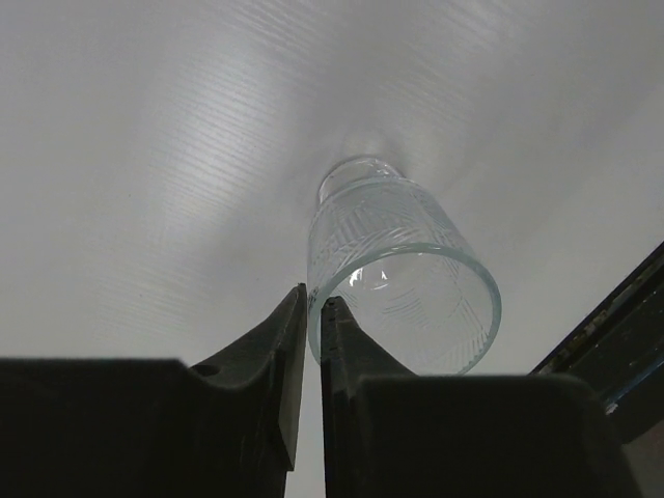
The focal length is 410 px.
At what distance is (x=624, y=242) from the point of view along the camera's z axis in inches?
10.42

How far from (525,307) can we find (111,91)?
11.32 inches

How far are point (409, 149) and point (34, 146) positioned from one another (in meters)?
0.199

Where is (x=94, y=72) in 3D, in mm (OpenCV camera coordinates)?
(-116, -88, 195)

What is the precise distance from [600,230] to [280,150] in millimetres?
208

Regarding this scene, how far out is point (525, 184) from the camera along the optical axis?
239 mm

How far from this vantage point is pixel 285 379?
0.250 feet

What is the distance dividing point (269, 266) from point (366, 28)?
14.4cm

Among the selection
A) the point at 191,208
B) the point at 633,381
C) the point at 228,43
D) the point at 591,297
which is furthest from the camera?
the point at 633,381

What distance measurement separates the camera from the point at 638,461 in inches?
15.47

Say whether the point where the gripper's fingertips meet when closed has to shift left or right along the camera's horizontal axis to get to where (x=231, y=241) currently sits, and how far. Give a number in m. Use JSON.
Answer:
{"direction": "left", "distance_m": 0.056}

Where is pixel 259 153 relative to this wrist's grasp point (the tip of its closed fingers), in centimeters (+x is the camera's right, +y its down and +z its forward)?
(-3.4, -7.3, 7.1)

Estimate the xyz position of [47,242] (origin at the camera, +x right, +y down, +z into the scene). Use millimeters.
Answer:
(-171, -7, 239)

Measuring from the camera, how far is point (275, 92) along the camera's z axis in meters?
0.205

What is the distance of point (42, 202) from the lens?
0.743 ft

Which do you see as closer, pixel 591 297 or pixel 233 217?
pixel 233 217

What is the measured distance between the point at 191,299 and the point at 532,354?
0.256 m

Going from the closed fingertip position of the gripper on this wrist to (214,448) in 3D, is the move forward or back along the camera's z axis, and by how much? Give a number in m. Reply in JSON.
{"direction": "back", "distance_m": 0.110}

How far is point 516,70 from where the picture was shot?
0.206 metres

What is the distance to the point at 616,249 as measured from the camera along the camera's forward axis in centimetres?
26.7

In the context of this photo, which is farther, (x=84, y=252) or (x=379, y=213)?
(x=84, y=252)

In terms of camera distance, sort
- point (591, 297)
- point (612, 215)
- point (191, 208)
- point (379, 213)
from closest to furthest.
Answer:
point (379, 213)
point (191, 208)
point (612, 215)
point (591, 297)

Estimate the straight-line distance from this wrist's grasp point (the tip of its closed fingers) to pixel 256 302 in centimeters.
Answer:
13.0

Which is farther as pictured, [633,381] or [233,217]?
[633,381]

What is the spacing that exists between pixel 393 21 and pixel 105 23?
13.4cm

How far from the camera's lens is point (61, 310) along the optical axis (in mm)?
264

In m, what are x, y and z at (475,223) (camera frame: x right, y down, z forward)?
(0.087, -0.019, 0.250)
